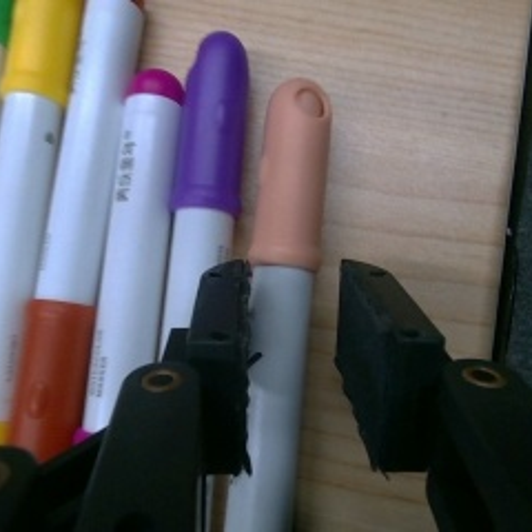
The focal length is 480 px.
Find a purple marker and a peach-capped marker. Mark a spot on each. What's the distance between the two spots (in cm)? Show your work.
Purple marker: at (211, 123), depth ≈ 11.6 cm
Peach-capped marker: at (289, 156), depth ≈ 10.9 cm
Gap across the image ≈ 2.1 cm
Depth gap = 11.6 − 10.9 = 0.7 cm
Distance = √(gap across the image² + depth gap²) = √(2.1² + 0.7²) = 2.2 cm
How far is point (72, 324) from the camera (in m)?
0.11
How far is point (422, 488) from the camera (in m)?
0.11
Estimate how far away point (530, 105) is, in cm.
12.5
